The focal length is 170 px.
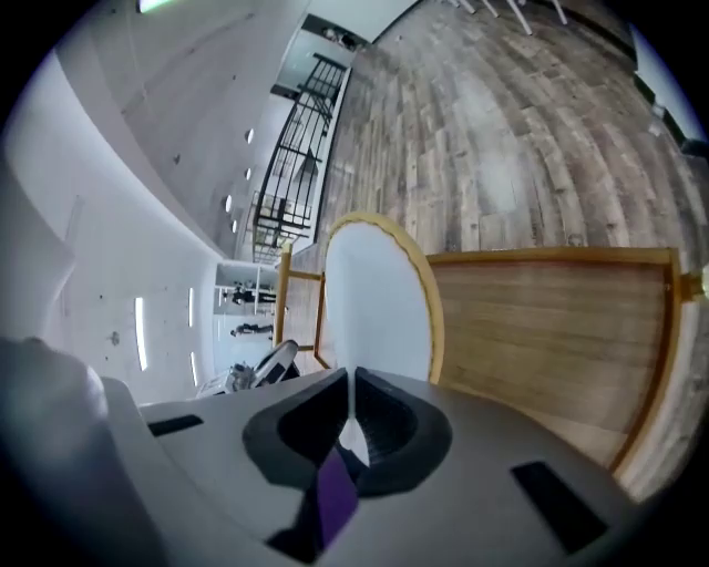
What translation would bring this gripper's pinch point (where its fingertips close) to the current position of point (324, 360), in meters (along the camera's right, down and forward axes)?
(-0.076, 0.155, 0.347)

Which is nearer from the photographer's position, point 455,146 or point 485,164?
point 485,164

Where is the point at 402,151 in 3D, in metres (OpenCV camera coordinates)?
(0.418, -1.149, 1.154)

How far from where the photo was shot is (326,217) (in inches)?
94.32

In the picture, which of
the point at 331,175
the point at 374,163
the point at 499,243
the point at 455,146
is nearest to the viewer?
the point at 499,243

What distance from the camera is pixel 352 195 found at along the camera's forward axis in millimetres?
1787

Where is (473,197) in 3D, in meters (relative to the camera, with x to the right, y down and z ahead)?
(0.632, -0.473, 0.708)

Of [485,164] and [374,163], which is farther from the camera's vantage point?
[374,163]

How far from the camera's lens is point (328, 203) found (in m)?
2.39

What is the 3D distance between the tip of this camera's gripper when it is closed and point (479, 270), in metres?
0.18

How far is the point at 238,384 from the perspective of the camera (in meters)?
0.21

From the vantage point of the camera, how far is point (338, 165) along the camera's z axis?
2.28 metres

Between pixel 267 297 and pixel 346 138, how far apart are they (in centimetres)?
402.2

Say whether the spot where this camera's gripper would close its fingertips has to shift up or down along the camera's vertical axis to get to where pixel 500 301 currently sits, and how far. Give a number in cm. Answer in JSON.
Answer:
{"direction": "up", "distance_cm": 3.8}

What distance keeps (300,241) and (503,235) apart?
10.009ft

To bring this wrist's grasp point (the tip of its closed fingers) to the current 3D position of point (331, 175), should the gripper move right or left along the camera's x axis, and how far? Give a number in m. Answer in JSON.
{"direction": "left", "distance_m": 0.342}

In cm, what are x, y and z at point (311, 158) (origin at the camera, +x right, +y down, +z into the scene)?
(-75.9, -238.0, 261.1)

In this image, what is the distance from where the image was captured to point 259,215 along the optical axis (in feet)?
7.12

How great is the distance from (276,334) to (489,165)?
1223 millimetres

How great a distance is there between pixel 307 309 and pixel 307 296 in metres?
0.23

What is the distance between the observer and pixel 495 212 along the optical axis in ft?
2.02

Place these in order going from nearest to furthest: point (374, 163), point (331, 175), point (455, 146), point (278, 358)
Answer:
point (278, 358), point (455, 146), point (374, 163), point (331, 175)

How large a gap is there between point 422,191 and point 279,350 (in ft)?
3.97

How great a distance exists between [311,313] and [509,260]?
8.230 ft

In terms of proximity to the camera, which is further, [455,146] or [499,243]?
[455,146]

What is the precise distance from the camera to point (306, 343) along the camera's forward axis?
261.3cm

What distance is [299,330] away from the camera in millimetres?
2968
